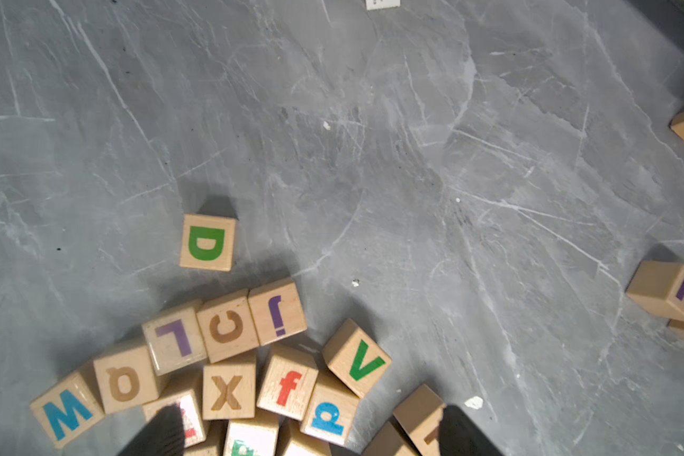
The camera is separated from the green-D cube at (208, 242) by 0.203 m.
With respect to the gripper tips, the lateral displacement of the green-D cube at (208, 242) is 0.063 m to the left.
